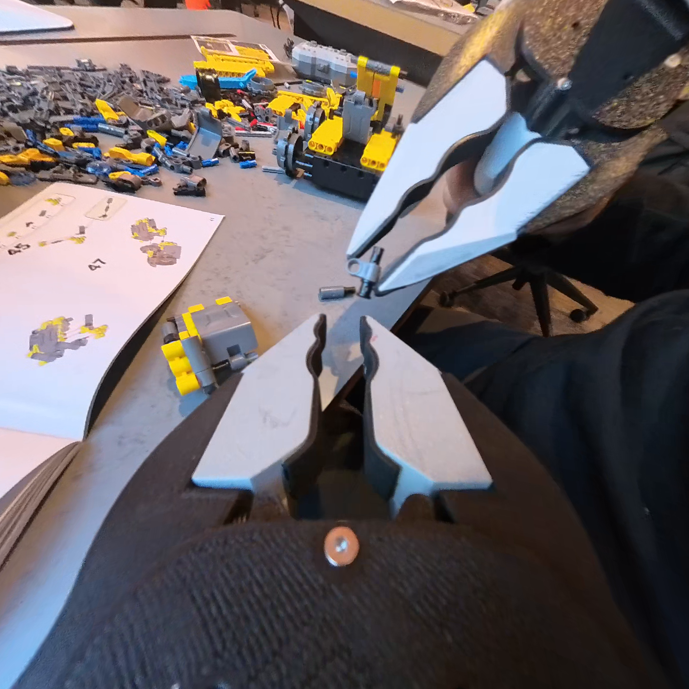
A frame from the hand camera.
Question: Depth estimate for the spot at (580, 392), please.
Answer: 6.0 inches.

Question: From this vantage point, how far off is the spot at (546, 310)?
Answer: 43.2 inches.

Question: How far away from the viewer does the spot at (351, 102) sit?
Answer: 9.3 inches.

